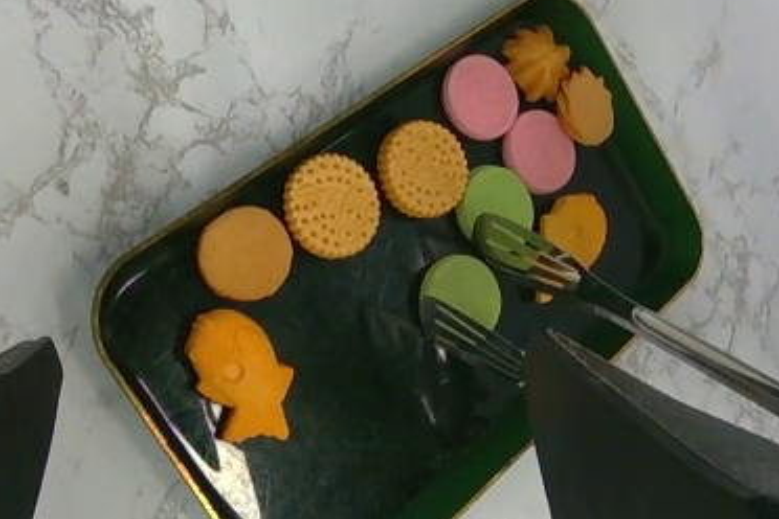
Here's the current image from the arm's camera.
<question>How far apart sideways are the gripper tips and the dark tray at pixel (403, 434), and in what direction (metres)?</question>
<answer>right 0.052</answer>
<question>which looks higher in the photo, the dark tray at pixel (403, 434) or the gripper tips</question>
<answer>the gripper tips</answer>
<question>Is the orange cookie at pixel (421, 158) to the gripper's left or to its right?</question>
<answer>right</answer>
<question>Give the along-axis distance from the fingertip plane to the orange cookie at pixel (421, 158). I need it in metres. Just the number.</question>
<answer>0.207</answer>
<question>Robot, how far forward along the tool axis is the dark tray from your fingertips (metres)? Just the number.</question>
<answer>0.101</answer>
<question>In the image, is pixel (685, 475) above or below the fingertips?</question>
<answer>below</answer>
